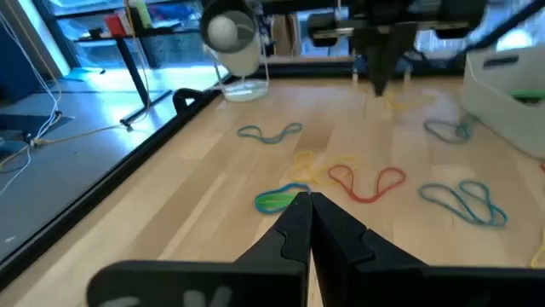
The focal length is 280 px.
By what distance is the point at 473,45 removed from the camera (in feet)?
1.696

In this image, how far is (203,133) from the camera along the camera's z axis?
515 mm

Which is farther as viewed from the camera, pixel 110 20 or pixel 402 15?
pixel 110 20

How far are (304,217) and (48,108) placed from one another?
14.702 feet

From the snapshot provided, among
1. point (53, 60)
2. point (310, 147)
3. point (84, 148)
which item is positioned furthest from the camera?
point (53, 60)

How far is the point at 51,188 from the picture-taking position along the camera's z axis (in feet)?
6.590

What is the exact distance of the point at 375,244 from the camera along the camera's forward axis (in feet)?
0.213

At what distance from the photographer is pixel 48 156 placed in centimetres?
244.9

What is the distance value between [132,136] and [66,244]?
2.457m

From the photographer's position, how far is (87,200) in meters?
0.374

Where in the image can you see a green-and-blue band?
(279,198)

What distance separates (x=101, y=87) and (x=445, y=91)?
448.6 cm

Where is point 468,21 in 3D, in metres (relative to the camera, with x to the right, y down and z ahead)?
(0.208, -0.145, 0.293)

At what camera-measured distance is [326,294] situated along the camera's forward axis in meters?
0.078

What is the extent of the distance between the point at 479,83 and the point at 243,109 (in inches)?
15.98

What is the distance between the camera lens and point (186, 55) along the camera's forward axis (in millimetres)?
3603

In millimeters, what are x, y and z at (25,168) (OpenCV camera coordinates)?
(-2111, 101, 2314)

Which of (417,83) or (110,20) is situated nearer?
(417,83)
